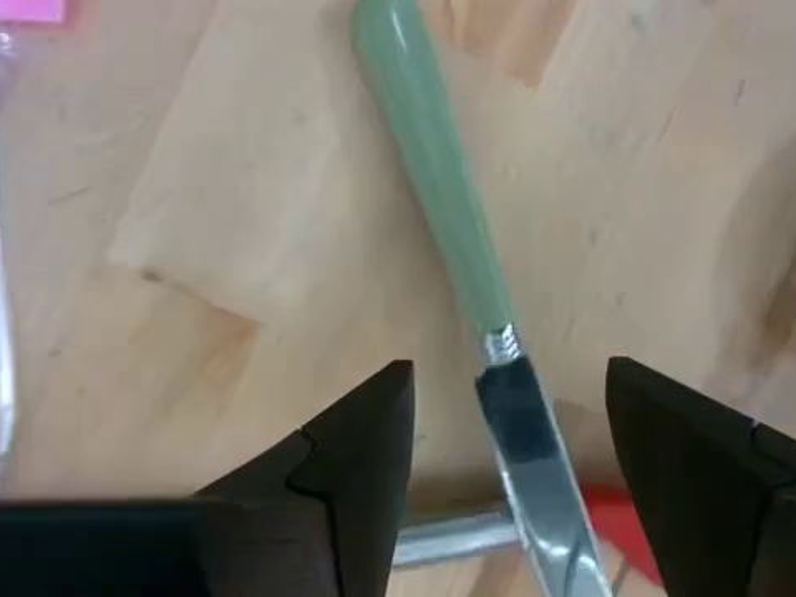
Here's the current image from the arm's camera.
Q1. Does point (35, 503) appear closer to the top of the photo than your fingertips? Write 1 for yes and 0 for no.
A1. 0

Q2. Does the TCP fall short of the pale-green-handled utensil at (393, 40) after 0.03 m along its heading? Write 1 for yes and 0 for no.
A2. 1

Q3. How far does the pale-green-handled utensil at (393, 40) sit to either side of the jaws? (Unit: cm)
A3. left: 3.1 cm

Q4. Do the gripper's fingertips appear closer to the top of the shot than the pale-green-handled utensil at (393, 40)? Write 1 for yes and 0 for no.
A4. 0

